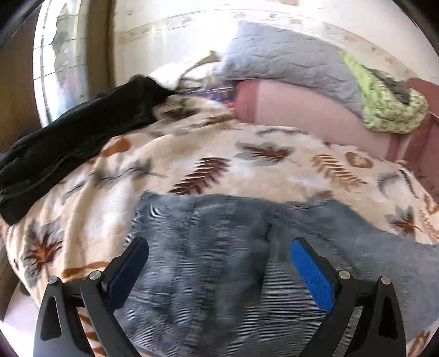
Measured from the camera, the leaf-print blanket at (191, 153) is 35.1 cm away.
The spot at pixel (275, 160) lies at roughly 36.1 cm from the camera.
The distance of the leaf-print blanket at (191, 153) from the spot at pixel (332, 230) is about 29.3 cm.
Relative to the camera, the spot at pixel (280, 76) sits at a depth of 53.5 cm.
The z-distance from the camera to the spot at pixel (332, 230) is 19.1 cm.
Along the camera's viewing axis, the spot at pixel (230, 218) is 16.2 cm out.
From where the picture was taken, the spot at pixel (295, 327) is about 8.7 cm away.
